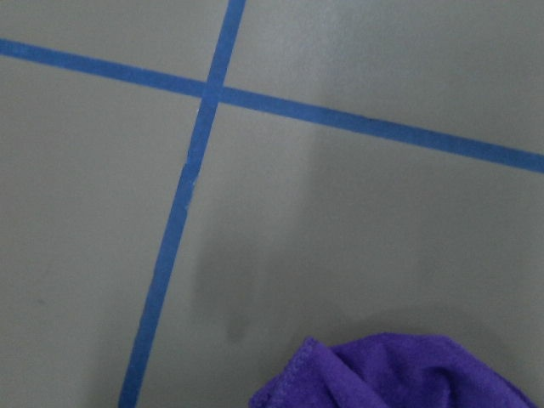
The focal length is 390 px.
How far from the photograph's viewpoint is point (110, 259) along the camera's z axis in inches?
8.66

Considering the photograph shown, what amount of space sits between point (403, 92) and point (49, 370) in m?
0.250

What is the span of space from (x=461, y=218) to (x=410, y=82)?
0.266 ft

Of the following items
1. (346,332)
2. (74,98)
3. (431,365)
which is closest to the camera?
(431,365)

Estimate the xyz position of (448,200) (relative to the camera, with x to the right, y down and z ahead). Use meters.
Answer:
(0.096, -0.001, 0.215)

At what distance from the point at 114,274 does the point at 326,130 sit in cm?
14.4

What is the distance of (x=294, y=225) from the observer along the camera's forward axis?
217mm

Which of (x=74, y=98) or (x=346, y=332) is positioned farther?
(x=74, y=98)

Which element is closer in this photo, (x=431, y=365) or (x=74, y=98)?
(x=431, y=365)

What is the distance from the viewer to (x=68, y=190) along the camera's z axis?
225mm

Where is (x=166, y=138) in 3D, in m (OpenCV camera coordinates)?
(-0.061, -0.037, 0.226)

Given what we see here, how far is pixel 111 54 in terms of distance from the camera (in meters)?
0.233

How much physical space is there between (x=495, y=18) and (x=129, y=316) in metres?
0.266

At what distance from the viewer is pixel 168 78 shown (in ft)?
0.753

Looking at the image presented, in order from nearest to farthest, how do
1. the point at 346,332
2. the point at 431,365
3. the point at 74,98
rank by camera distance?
the point at 431,365 < the point at 346,332 < the point at 74,98

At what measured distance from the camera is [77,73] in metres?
0.233

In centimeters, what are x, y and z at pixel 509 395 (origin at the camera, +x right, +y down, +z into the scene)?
(10.8, 8.8, 17.9)

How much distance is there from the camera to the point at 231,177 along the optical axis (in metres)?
0.222

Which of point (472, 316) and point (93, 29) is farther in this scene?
point (93, 29)

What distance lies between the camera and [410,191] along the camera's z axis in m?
0.216

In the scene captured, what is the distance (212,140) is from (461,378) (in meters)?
0.175

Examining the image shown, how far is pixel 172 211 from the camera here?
8.71 inches

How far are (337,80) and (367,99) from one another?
0.020 meters
